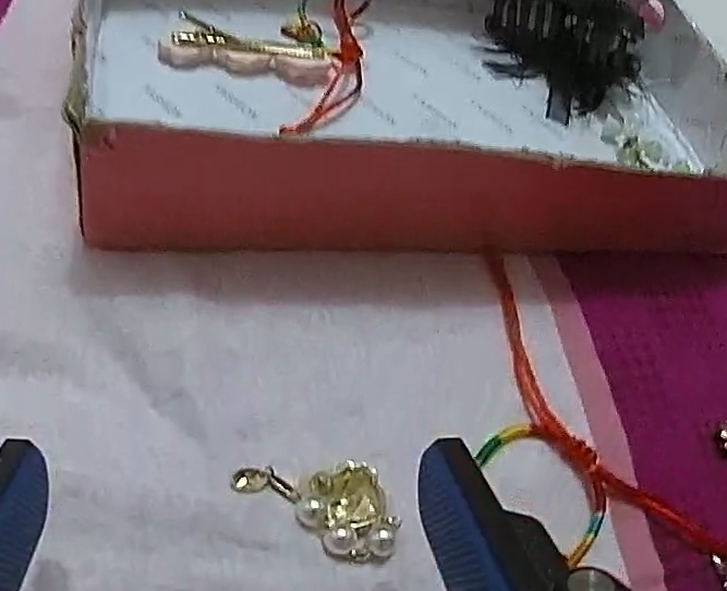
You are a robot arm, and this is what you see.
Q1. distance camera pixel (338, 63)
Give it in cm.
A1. 25.6 centimeters

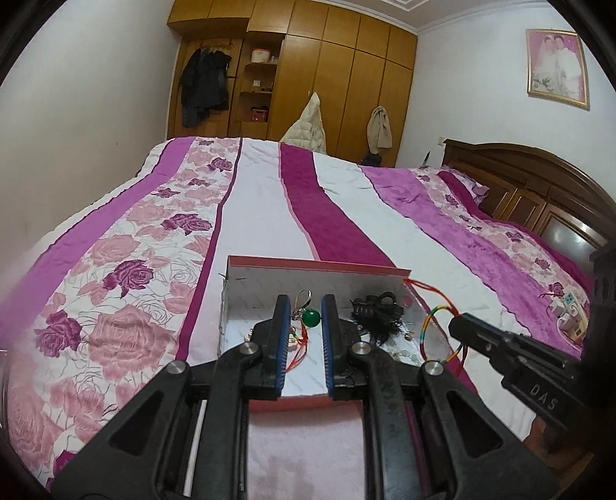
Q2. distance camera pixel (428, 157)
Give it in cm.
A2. 206.9 centimeters

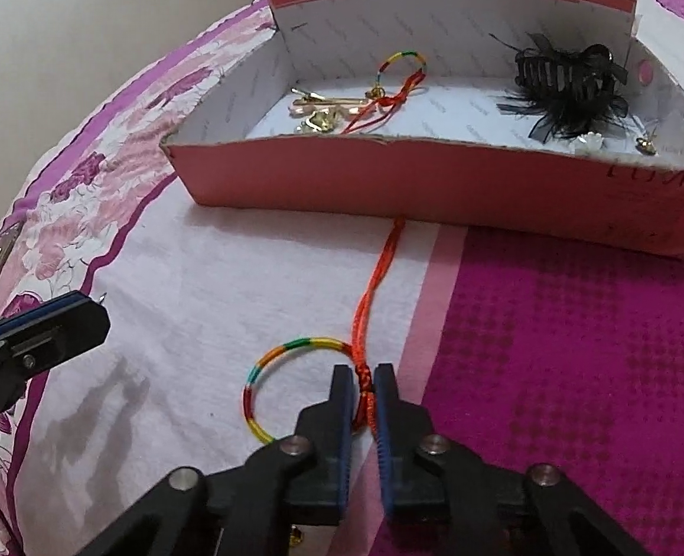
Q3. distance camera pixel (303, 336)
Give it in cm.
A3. 13.6 centimeters

